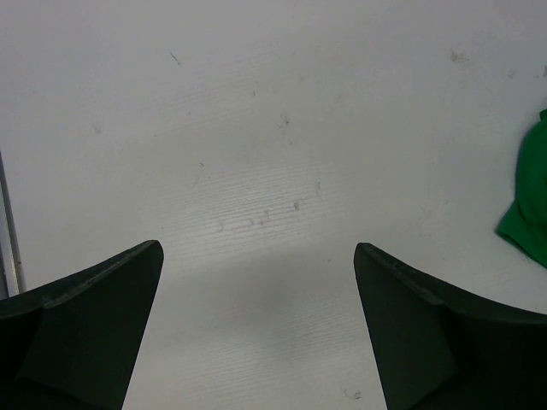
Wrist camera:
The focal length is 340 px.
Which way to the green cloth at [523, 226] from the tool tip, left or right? The answer is right.
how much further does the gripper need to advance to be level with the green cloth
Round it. 11 centimetres in the pointing direction.
